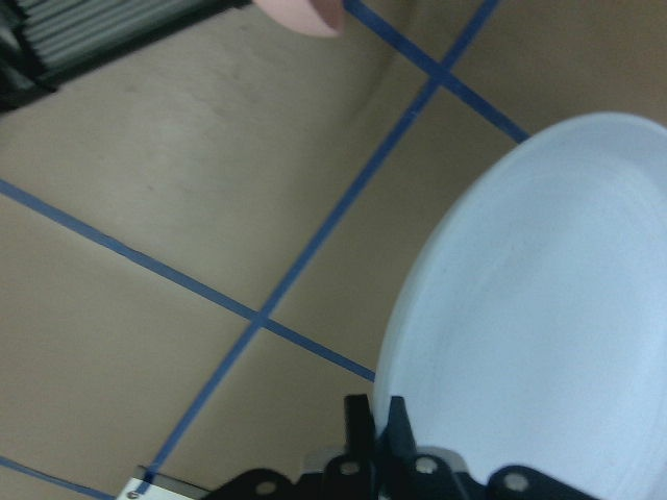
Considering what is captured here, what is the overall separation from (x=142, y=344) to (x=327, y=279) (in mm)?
166

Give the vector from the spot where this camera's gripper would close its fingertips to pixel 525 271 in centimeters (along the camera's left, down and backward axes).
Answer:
(-7.1, -4.9, -5.3)

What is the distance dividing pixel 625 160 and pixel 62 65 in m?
0.339

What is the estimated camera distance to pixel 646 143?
0.224 meters

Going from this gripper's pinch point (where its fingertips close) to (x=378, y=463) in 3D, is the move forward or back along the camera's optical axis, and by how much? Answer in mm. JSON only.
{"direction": "back", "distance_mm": 30}

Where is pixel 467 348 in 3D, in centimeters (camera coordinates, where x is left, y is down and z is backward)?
(-5.8, 4.3, -21.3)

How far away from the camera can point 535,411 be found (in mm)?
218

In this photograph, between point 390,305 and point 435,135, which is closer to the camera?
point 435,135

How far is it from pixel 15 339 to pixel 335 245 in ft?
0.897

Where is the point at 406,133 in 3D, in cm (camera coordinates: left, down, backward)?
(-5.3, -8.9, -36.4)

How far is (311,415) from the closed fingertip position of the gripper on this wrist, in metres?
0.309

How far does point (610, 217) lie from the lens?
0.718 ft

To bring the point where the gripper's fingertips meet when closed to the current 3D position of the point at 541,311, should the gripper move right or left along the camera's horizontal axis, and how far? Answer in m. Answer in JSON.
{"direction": "right", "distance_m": 0.079}

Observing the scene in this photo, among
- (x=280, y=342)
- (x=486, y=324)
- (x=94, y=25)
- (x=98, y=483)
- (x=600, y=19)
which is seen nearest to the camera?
(x=486, y=324)

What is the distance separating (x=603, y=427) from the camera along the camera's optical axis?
23.2cm

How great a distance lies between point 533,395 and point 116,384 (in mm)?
349

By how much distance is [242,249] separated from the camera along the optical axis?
1.265 feet

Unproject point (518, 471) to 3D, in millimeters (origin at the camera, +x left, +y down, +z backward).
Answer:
(-40, 48, -107)

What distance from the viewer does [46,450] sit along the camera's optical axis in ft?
1.433

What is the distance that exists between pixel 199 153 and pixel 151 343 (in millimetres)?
168

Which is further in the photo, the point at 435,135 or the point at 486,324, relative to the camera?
the point at 435,135

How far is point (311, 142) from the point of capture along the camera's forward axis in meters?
0.360

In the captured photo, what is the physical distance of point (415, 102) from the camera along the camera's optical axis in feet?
1.169

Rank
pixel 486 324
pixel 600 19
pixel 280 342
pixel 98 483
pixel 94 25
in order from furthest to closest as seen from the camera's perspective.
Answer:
pixel 98 483 > pixel 280 342 > pixel 600 19 > pixel 94 25 > pixel 486 324

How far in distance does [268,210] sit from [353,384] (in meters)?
0.182

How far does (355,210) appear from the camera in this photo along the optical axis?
15.08 inches

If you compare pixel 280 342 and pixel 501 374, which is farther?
pixel 280 342
